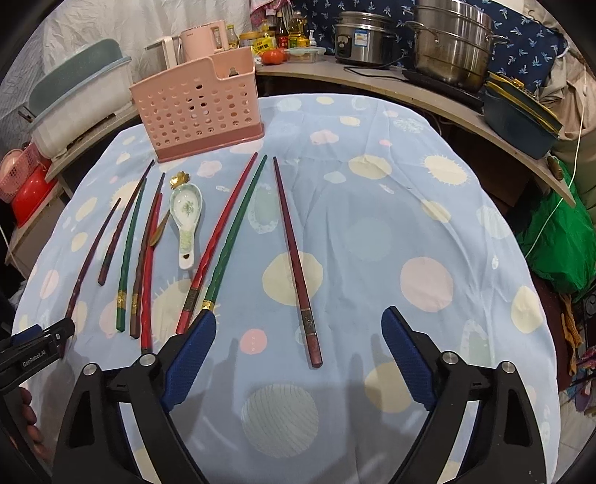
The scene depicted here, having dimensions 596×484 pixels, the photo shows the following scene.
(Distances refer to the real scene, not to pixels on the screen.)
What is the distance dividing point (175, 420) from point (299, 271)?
14.7cm

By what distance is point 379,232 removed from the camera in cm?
19.2

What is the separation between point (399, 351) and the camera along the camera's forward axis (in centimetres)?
8.8

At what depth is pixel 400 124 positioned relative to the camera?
31.9 centimetres

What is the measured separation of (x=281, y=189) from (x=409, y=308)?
0.167 meters

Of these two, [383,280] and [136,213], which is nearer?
[383,280]

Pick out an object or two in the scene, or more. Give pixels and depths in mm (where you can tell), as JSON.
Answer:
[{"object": "curved wooden counter", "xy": [428, 93], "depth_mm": 478}, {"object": "white dish tub", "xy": [74, 101]}, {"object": "rice cooker", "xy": [363, 38]}, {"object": "green bag", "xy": [555, 232]}]

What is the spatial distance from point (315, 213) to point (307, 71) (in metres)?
0.677

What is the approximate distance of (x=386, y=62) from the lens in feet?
2.181

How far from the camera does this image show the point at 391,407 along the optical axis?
110 millimetres

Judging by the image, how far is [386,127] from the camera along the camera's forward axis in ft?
1.037

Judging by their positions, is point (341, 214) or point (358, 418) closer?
point (358, 418)

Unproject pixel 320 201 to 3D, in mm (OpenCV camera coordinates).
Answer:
(20, -47, 218)

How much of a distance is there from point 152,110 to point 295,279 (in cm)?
31.9

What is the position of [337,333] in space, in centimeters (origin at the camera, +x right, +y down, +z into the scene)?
(2.6, 5.5, 14.7)

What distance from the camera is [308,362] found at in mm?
136

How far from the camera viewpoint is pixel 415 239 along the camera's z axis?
0.183 metres

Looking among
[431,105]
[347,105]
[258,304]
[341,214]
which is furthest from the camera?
[431,105]
